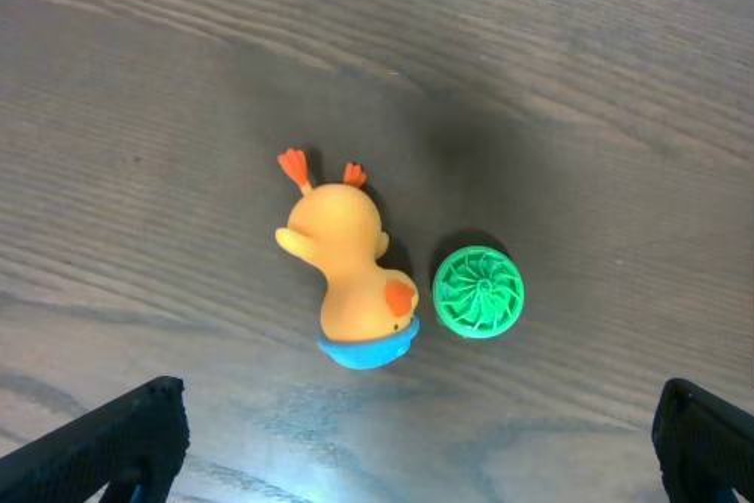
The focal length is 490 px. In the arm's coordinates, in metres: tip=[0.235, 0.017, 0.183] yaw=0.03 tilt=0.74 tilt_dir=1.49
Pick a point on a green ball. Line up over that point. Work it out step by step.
Green ball: at (479, 288)
Spot straight below the gripper: (378, 384)
Gap right in the image ≈ 0.054 m
Gap up in the image ≈ 0.051 m
Image right, in the arm's axes = (cos(yaw), sin(yaw)) = (cos(0.03), sin(0.03)) = (1.000, 0.030)
Image up, in the arm's axes = (-sin(yaw), cos(yaw)) = (-0.030, 1.000)
Move = gap right × image right + gap up × image up = 0.054 × (1.000, 0.030) + 0.051 × (-0.030, 1.000) = (0.052, 0.053) m
New position = tip + move = (0.235, 0.017) + (0.052, 0.053) = (0.287, 0.070) m
Distance to move = √(0.052² + 0.053²) = 0.074 m
Lined up already (within 0.02 m)? 0.074 ≥ 0.02, so no
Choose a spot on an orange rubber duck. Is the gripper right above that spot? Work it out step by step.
Orange rubber duck: at (335, 235)
Spot straight below the gripper: (378, 384)
Gap right in the image ≈ -0.026 m
Gap up in the image ≈ 0.075 m
Image right, in the arm's axes = (cos(yaw), sin(yaw)) = (cos(0.03), sin(0.03)) = (1.000, 0.030)
Image up, in the arm's axes = (-sin(yaw), cos(yaw)) = (-0.030, 1.000)
Move = gap right × image right + gap up × image up = -0.026 × (1.000, 0.030) + 0.075 × (-0.030, 1.000) = (-0.028, 0.074) m
New position = tip + move = (0.235, 0.017) + (-0.028, 0.074) = (0.207, 0.091) m
Distance to move = √((-0.028)² + 0.074²) = 0.079 m
Lined up (within 0.02 m)? 0.079 ≥ 0.02, so no
